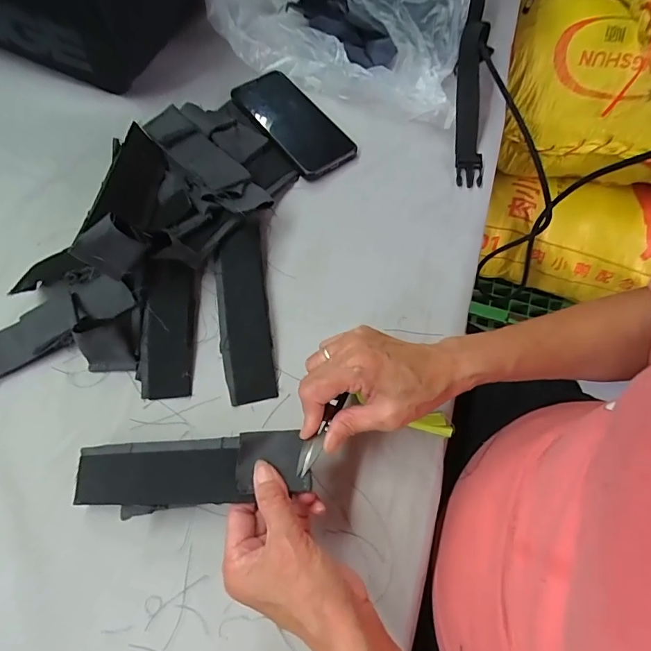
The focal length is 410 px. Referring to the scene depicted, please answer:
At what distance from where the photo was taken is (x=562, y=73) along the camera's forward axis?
710 mm

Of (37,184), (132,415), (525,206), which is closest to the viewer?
(132,415)

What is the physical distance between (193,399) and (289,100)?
374mm

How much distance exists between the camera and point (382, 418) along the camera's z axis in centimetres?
29.0

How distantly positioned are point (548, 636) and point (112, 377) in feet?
1.264

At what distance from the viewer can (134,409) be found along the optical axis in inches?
14.86

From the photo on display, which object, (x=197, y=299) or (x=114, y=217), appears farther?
(x=197, y=299)

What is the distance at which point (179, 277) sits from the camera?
39.6cm

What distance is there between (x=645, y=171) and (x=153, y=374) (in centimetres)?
92.9

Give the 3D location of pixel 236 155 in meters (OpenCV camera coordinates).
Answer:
(-0.097, -0.185, 0.447)

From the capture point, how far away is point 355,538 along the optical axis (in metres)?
0.342

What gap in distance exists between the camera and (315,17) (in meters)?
0.519

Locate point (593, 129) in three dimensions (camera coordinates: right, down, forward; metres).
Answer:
(0.486, -0.355, 0.743)

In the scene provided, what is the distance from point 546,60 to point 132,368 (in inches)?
32.22

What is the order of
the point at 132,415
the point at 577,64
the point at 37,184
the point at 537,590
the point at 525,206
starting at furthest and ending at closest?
1. the point at 525,206
2. the point at 577,64
3. the point at 37,184
4. the point at 132,415
5. the point at 537,590

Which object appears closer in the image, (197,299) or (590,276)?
(197,299)

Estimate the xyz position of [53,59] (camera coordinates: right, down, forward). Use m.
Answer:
(-0.322, -0.314, 0.484)

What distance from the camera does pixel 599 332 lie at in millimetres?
319

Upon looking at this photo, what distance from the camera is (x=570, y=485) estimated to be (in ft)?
0.907

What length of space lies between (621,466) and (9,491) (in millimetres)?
457

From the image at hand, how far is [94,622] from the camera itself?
12.50 inches

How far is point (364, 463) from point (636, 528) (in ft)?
0.651

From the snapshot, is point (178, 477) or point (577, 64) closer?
point (178, 477)
